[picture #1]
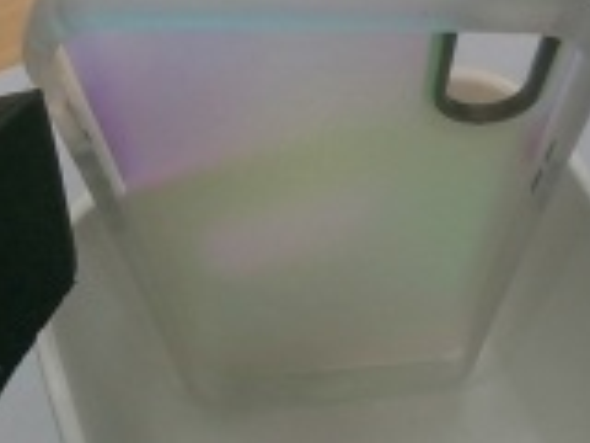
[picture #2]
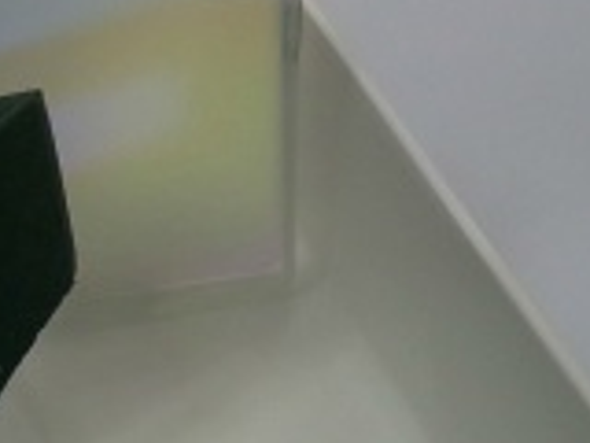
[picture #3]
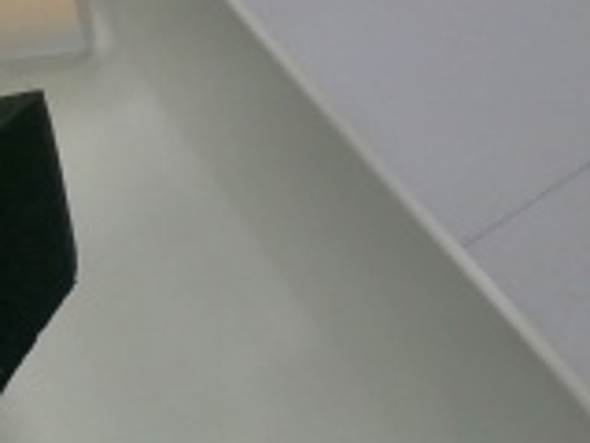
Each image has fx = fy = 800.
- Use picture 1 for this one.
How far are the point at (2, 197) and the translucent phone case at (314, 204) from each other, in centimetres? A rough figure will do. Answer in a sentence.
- From the point at (2, 197) to the translucent phone case at (314, 204) it is 7 centimetres.
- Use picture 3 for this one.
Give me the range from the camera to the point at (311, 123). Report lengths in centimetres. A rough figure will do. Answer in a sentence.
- The camera is separated from the point at (311, 123) by 18 centimetres.
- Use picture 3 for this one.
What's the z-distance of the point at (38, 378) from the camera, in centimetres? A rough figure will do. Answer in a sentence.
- The point at (38, 378) sits 24 centimetres from the camera.
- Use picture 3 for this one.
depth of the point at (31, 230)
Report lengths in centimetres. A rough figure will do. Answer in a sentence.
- Looking through the camera, the point at (31, 230) is about 8 centimetres away.
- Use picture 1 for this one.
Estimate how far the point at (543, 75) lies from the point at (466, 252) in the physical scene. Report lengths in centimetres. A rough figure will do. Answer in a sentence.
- Between the point at (466, 252) and the point at (543, 75), the distance is 6 centimetres.
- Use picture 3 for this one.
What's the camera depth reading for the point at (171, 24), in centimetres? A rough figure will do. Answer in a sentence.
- The estimated depth of the point at (171, 24) from the camera is 24 centimetres.
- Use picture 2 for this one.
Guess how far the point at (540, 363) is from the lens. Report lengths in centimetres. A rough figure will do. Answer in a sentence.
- Looking through the camera, the point at (540, 363) is about 14 centimetres away.
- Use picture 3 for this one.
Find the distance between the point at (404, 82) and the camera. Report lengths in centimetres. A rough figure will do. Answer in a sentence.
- Looking through the camera, the point at (404, 82) is about 31 centimetres away.
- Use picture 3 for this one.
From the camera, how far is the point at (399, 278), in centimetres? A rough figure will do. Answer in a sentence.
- The point at (399, 278) appears at a camera distance of 17 centimetres.
